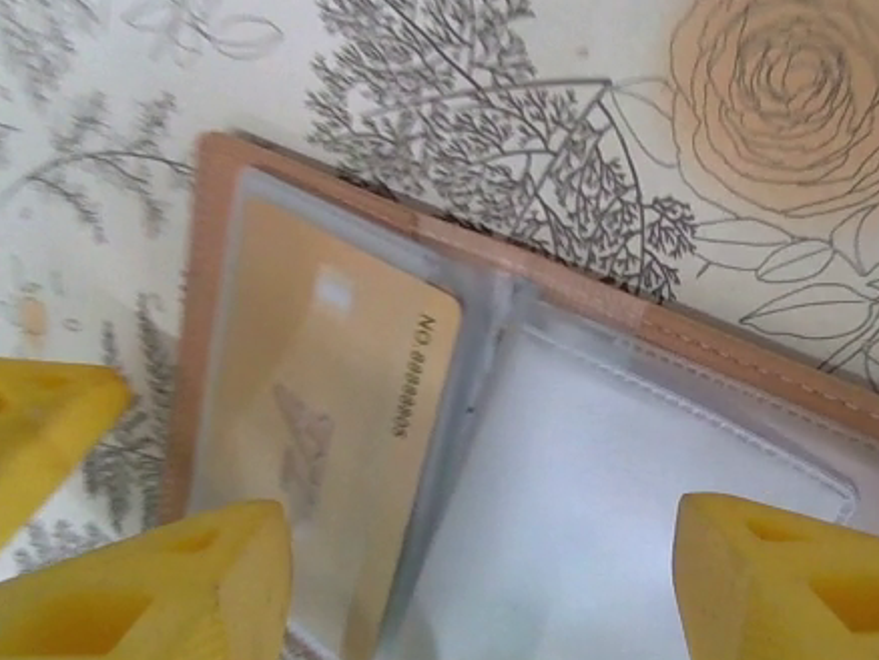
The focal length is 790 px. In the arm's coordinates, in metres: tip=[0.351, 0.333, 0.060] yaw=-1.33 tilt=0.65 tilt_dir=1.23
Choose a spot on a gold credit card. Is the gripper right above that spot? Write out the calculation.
Gold credit card: pixel (336, 348)
Where the gripper would land: (612, 433)
Gap right in the image ≈ -0.053 m
Gap up in the image ≈ 0.010 m
Image right, in the arm's axes = (cos(yaw), sin(yaw)) = (cos(-1.33), sin(-1.33)) = (0.238, -0.971)
Image up, in the arm's axes = (-sin(yaw), cos(yaw)) = (0.971, 0.238)
Move = gap right · image right + gap up · image up = -0.053 · (0.238, -0.971) + 0.010 · (0.971, 0.238) = (-0.003, 0.054) m
Target = tip + move = (0.351, 0.333) + (-0.003, 0.054) = (0.348, 0.387) m
Distance to move = √((-0.003)² + 0.054²) = 0.054 m
Lined up (within 0.02 m)? 0.054 ≥ 0.02, so no
